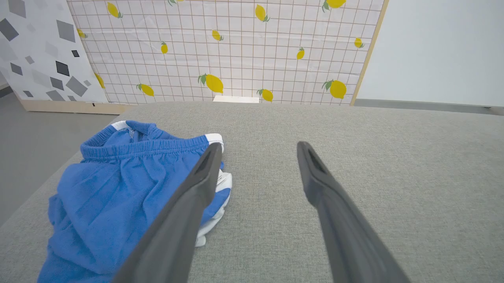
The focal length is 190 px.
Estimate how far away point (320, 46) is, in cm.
79.3
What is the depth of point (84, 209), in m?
0.145
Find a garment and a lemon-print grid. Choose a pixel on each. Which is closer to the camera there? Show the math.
Garment: at (116, 188), depth: about 17.8 cm
Lemon-print grid: at (251, 59), depth: about 83.4 cm
Depths: 17.8 < 83.4
Answer: garment
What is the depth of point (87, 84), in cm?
92.4
